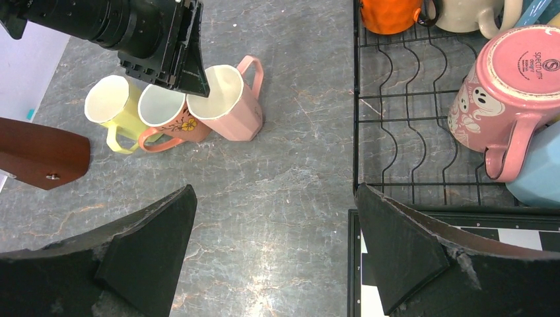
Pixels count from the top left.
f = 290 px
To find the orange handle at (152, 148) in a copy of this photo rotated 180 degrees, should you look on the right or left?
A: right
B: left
A

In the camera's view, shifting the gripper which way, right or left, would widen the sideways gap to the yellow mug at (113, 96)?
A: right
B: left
A

